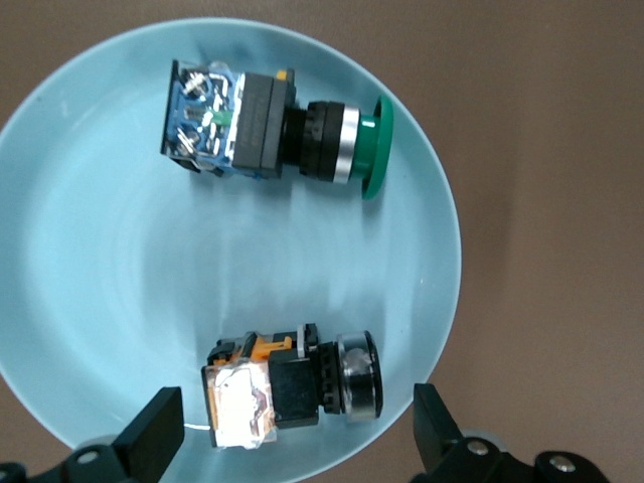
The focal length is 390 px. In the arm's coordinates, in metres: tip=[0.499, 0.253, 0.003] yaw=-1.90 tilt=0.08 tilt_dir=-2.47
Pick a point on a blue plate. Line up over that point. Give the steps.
Blue plate: pixel (91, 301)
Where the gripper would land: (300, 393)
Error right in the picture ≈ -0.087 m
Error up in the picture ≈ 0.041 m
Picture right, in the arm's axes = (cos(yaw), sin(yaw)) = (cos(-1.90), sin(-1.90)) = (-0.323, -0.946)
Picture up, in the arm's axes = (-sin(yaw), cos(yaw)) = (0.946, -0.323)
Move = error right × picture right + error up × picture up = -0.087 × (-0.323, -0.946) + 0.041 × (0.946, -0.323) = (0.067, 0.069) m
New position = tip + move = (0.499, 0.253) + (0.067, 0.069) = (0.566, 0.322) m
Length of the move = √(0.067² + 0.069²) = 0.096 m
Lined up to begin with (within 0.02 m)? 0.096 ≥ 0.02, so no
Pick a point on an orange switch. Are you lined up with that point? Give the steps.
Orange switch: pixel (292, 387)
Where the gripper would land: (300, 393)
Error right in the picture ≈ -0.003 m
Error up in the picture ≈ 0.012 m
Picture right, in the arm's axes = (cos(yaw), sin(yaw)) = (cos(-1.90), sin(-1.90)) = (-0.323, -0.946)
Picture up, in the arm's axes = (-sin(yaw), cos(yaw)) = (0.946, -0.323)
Move = error right × picture right + error up × picture up = -0.003 × (-0.323, -0.946) + 0.012 × (0.946, -0.323) = (0.012, -0.001) m
New position = tip + move = (0.499, 0.253) + (0.012, -0.001) = (0.511, 0.252) m
Length of the move = √(0.012² + (-0.001)²) = 0.012 m
Lined up (within 0.02 m)? 0.012 < 0.02, so yes
